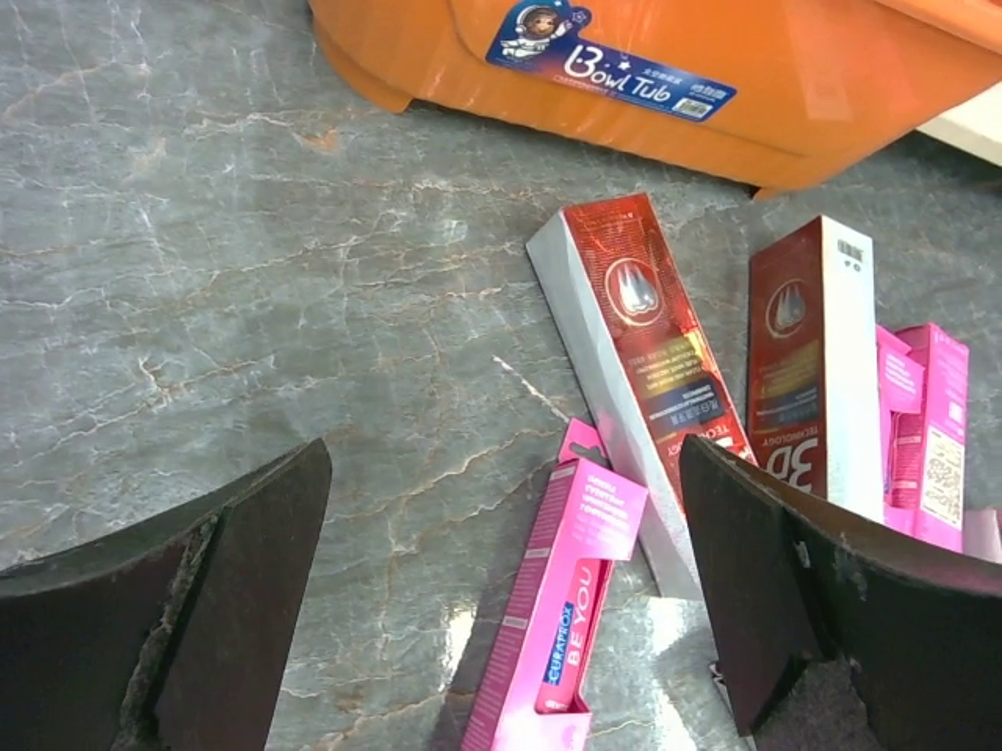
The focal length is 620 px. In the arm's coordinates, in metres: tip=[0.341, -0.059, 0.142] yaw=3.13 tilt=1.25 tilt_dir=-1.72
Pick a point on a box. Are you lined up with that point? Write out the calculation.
Box: at (634, 340)
Going straight down, the gripper lands at: (391, 515)
Gap right in the image ≈ 0.103 m
Gap up in the image ≈ 0.082 m
Image right, in the arm's axes = (cos(yaw), sin(yaw)) = (cos(3.13), sin(3.13)) = (-1.000, 0.012)
Image up, in the arm's axes = (-sin(yaw), cos(yaw)) = (-0.012, -1.000)
Move = gap right · image right + gap up · image up = 0.103 · (-1.000, 0.012) + 0.082 · (-0.012, -1.000) = (-0.104, -0.081) m
Goal = tip + move = (0.341, -0.059) + (-0.104, -0.081) = (0.237, -0.140) m
Distance to move = √((-0.104)² + (-0.081)²) = 0.132 m
Lined up (within 0.02 m)? 0.132 ≥ 0.02, so no
